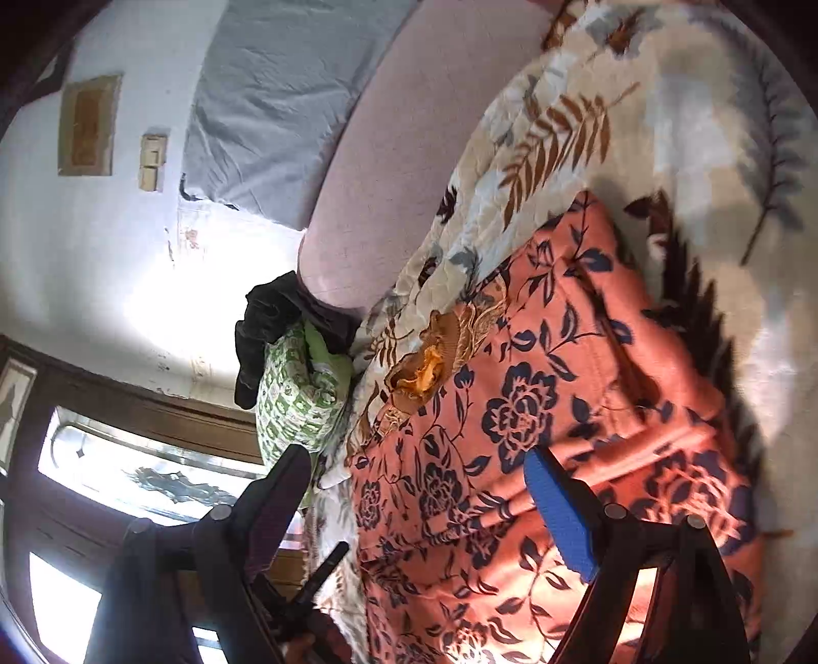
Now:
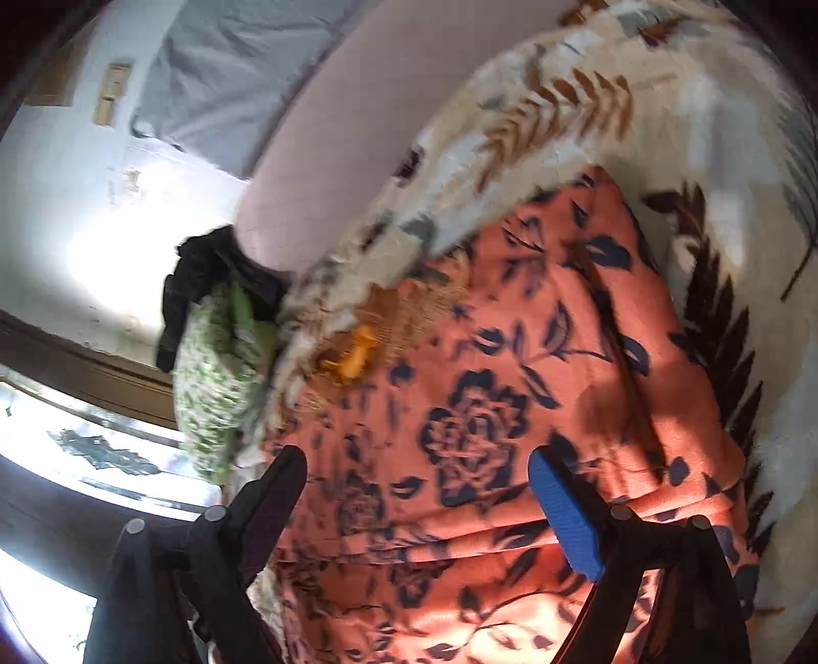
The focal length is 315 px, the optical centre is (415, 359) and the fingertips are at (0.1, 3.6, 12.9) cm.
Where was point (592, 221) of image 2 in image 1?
[584, 238]
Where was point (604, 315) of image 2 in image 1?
[597, 307]
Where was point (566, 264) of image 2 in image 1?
[569, 274]
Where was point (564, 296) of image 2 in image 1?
[570, 297]
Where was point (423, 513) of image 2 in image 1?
[489, 482]
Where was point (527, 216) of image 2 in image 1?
[541, 240]
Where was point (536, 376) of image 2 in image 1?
[558, 359]
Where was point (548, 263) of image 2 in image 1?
[557, 276]
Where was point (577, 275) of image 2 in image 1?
[577, 280]
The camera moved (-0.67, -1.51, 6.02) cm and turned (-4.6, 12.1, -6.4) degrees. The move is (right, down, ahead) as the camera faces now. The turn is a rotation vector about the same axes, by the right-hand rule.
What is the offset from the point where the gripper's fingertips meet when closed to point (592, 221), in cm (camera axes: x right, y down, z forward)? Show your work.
Match in image 1: (584, 238)
Lens distortion: large, but it has little effect on this depth
Without the rotation = (584, 238) rotated by (4.6, -12.1, 6.4) degrees = (522, 235)
Shift in x = 522 - 592 = -70 px
Pixels from centre = 522 - 415 = 107 px
Depth = (focal length * move right - pixels from centre * move ahead) / shift = (315 * (-0.67) - 107 * 6.02) / (-70) = (-211.05 - 644.14) / (-70) = -855.19 / (-70) = 12.2 cm
Right of the camera: about 8.5 cm
Down from the camera: about -6.6 cm
From the fingertips = (right, down, depth) - fingertips = (8.5, -6.6, 12.2) - (0.1, 3.6, 12.9) = (8.4, -10.2, -0.7) cm
Between the fingers? no
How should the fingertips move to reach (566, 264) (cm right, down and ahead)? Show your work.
Match in image 1: (569, 274)
Lens distortion: too large to triangulate
Estimated depth: about 13.7 cm
Right of the camera: about 7.4 cm
Down from the camera: about -4.7 cm
From the fingertips = (right, down, depth) - fingertips = (7.4, -4.7, 13.7) - (0.1, 3.6, 12.9) = (7.3, -8.3, 0.8) cm
Between the fingers? no
